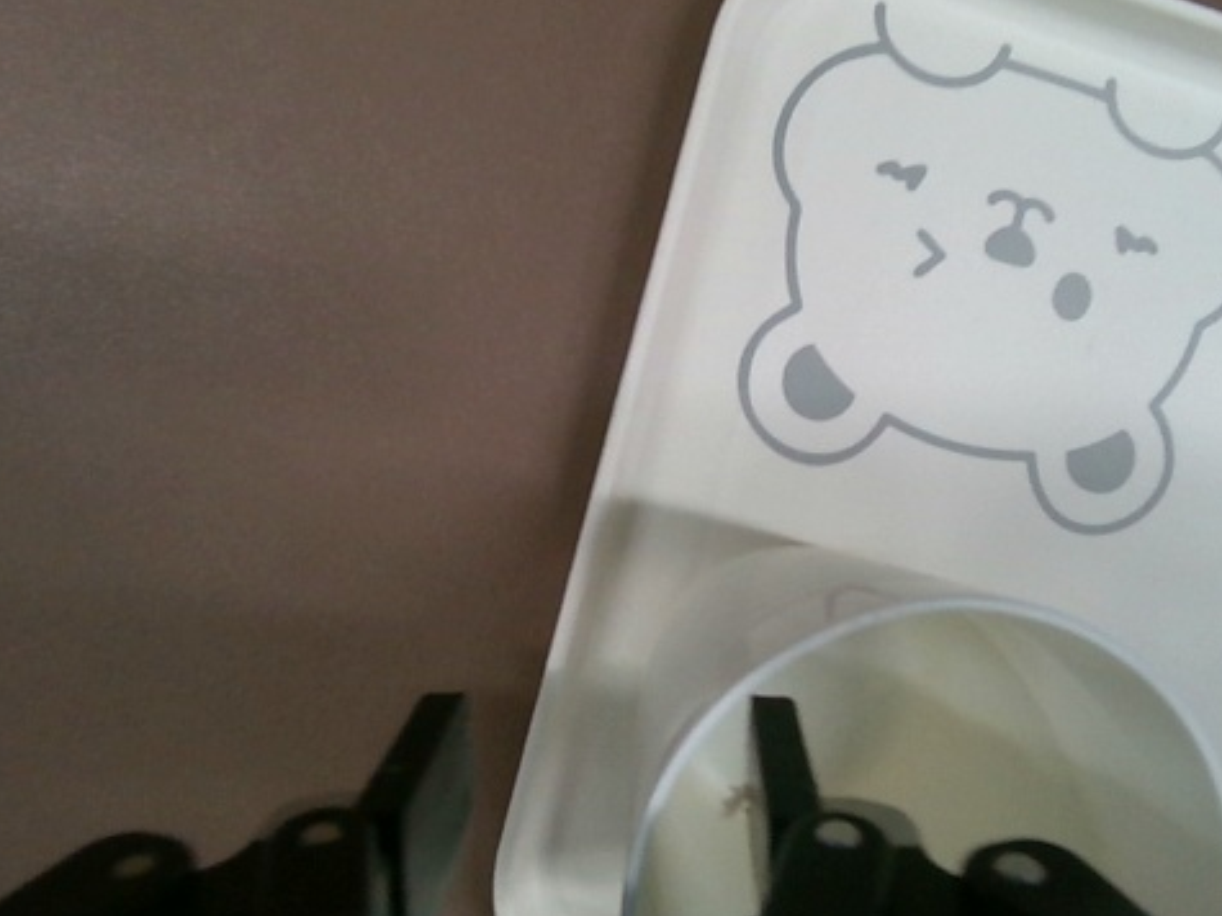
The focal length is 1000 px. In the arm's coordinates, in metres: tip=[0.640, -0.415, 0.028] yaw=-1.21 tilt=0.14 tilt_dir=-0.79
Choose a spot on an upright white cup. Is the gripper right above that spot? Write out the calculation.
Upright white cup: at (942, 811)
Where the gripper would land: (604, 784)
Gap right in the image ≈ 0.065 m
Gap up in the image ≈ -0.015 m
Image right, in the arm's axes = (cos(yaw), sin(yaw)) = (cos(-1.21), sin(-1.21)) = (0.353, -0.936)
Image up, in the arm's axes = (-sin(yaw), cos(yaw)) = (0.936, 0.353)
Move = gap right × image right + gap up × image up = 0.065 × (0.353, -0.936) + (-0.015) × (0.936, 0.353) = (0.009, -0.066) m
Target = tip + move = (0.640, -0.415) + (0.009, -0.066) = (0.649, -0.481) m
Distance to move = √(0.009² + (-0.066)²) = 0.067 m
Lined up (within 0.02 m)? 0.067 ≥ 0.02, so no
